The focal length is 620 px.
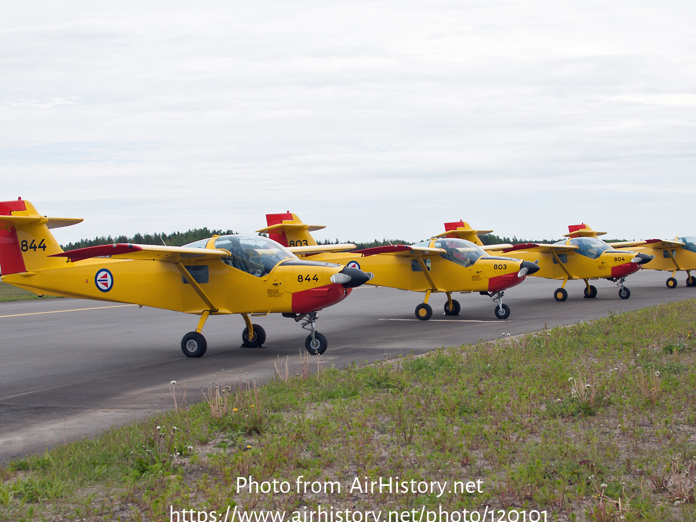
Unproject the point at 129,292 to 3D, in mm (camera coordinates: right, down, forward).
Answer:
(-4902, 707, 14007)

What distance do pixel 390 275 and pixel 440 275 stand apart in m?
1.65

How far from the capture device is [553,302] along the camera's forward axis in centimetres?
2480

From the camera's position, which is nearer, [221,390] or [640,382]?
[640,382]

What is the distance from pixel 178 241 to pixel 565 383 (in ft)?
182

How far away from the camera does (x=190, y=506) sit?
468cm

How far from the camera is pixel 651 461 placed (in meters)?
5.32

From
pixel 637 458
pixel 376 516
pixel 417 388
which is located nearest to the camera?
pixel 376 516

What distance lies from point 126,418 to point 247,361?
180 inches

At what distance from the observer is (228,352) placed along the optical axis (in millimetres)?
13894

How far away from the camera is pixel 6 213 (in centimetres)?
1579

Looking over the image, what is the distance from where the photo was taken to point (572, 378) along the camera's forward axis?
798 cm

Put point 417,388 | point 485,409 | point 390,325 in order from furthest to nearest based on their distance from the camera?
point 390,325
point 417,388
point 485,409

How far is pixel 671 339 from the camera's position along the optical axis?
37.6ft

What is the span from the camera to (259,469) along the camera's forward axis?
533cm

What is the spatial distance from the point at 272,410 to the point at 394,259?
42.8ft

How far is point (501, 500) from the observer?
4610 mm

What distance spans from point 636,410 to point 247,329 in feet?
30.7

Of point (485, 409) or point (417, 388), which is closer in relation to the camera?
point (485, 409)

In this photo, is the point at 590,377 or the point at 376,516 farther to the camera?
the point at 590,377

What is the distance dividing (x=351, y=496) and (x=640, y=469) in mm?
2438

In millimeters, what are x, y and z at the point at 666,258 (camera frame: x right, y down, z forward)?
(15630, -128, 30100)

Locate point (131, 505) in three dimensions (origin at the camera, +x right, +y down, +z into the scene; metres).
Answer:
(-1.68, 1.90, 4.82)
